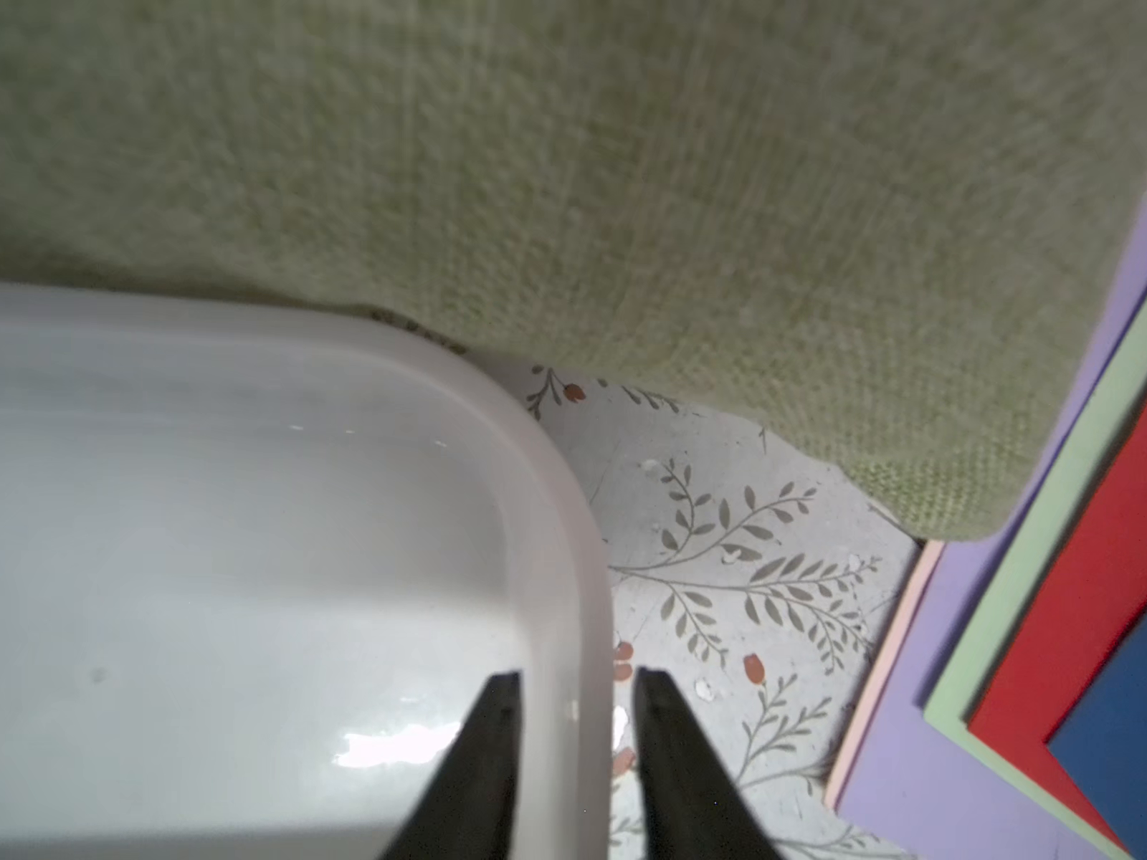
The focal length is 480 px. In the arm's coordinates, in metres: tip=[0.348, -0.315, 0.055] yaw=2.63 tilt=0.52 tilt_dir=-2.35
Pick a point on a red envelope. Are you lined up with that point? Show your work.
Red envelope: at (1119, 568)
Where the gripper would land: (592, 698)
Offset right in the picture: about 0.187 m
Offset up in the picture: about 0.006 m
Picture right, in the arm's axes = (cos(yaw), sin(yaw)) = (cos(2.63), sin(2.63)) = (-0.872, 0.490)
Picture up, in the arm's axes = (-sin(yaw), cos(yaw)) = (-0.490, -0.872)
Move = offset right * picture right + offset up * picture up = 0.187 * (-0.872, 0.490) + 0.006 * (-0.490, -0.872) = (-0.166, 0.086) m
Target = tip + move = (0.348, -0.315) + (-0.166, 0.086) = (0.182, -0.229) m
Distance to move = sqrt((-0.166)^2 + 0.086^2) = 0.187 m
Lined up (within 0.02 m)? 0.187 >= 0.02, so no
